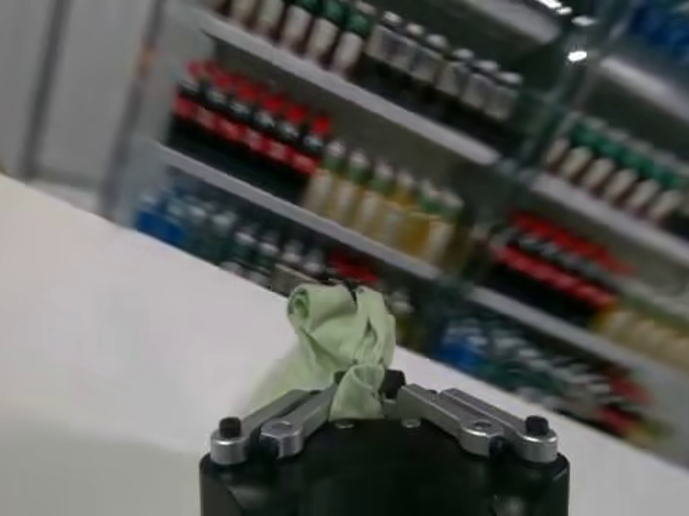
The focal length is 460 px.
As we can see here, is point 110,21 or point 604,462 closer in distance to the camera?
point 604,462

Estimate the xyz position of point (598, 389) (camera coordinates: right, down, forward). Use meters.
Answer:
(0.807, 0.416, 1.463)

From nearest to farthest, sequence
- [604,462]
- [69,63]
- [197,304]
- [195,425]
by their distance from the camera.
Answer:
[195,425] → [197,304] → [604,462] → [69,63]

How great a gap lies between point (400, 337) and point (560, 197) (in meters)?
0.61

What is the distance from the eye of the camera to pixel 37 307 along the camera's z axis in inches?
15.99

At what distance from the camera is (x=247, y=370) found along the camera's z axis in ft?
1.50

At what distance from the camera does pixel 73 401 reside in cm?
33.9

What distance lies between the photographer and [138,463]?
1.042 feet

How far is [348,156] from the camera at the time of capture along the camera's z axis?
1318mm

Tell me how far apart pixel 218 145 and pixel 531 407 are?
1027 mm

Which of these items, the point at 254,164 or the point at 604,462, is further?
the point at 254,164

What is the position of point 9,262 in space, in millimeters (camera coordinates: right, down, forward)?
(-325, 5, 441)

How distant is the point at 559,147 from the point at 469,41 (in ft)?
1.44

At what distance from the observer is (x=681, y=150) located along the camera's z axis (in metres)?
1.52

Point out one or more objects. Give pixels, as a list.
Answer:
- shirt (343,337)

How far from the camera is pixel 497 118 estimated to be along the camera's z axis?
4.197 ft

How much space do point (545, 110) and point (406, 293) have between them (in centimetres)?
66.3

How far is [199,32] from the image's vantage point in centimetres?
150.3
